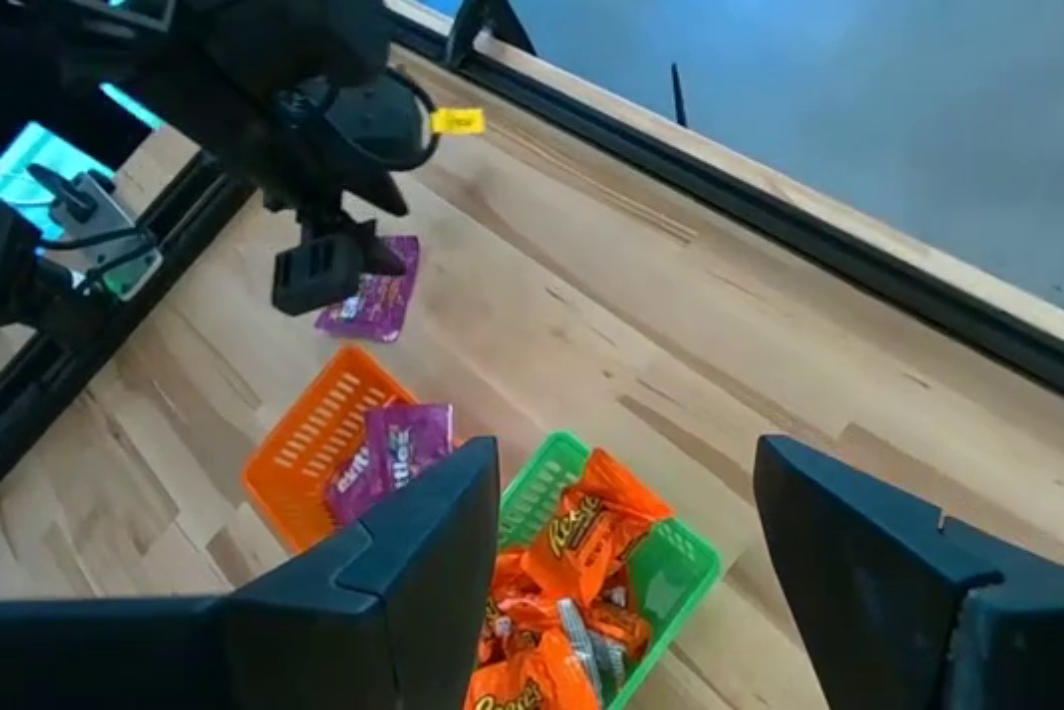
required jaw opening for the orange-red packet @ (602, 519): 0.042 metres.
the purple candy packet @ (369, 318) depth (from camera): 0.485 metres.
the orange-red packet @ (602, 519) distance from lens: 0.324 metres.
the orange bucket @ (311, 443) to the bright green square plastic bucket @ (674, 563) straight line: 0.252 metres.
